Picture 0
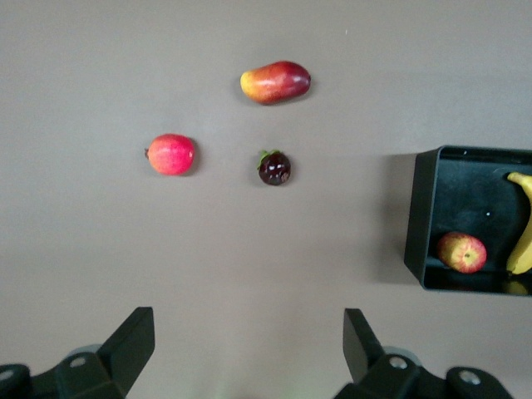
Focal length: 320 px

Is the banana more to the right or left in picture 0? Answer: right
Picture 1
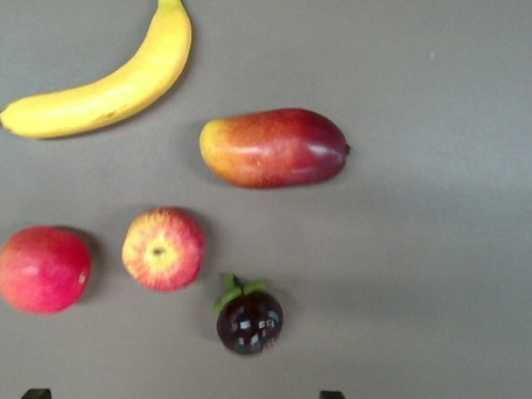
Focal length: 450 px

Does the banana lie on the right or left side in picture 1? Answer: left
